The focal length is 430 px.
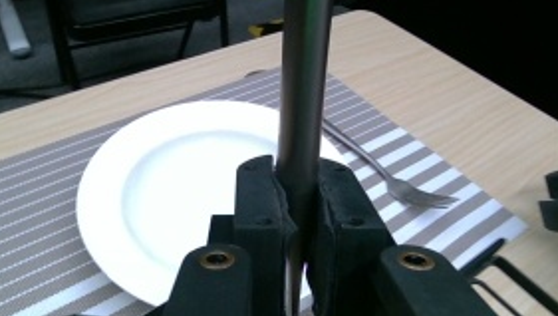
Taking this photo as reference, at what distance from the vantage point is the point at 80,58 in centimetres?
153.1

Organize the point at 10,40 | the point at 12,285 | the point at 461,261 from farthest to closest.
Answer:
the point at 10,40 > the point at 461,261 > the point at 12,285

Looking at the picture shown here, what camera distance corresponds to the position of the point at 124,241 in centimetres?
28.8

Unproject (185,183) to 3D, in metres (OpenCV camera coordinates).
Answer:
(-0.079, 0.022, 0.361)

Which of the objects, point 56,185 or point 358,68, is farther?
point 358,68

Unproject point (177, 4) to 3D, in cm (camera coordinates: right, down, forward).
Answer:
(-25.1, -37.8, 106.6)

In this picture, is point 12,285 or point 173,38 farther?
point 173,38

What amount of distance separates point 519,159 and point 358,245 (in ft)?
1.423

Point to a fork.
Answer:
[390, 177]

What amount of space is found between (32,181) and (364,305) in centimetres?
35.1

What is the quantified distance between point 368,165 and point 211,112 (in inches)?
6.10

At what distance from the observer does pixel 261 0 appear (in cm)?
198.2

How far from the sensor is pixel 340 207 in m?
0.084

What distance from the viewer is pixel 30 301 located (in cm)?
27.8

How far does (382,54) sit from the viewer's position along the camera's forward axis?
0.565 metres

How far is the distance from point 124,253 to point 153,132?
0.399ft

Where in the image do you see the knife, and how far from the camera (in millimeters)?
(308, 54), 79 millimeters

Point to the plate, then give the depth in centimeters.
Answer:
[163, 193], 34.8 centimeters

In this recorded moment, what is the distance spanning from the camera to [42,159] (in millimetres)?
369

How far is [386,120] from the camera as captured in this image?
1.536ft
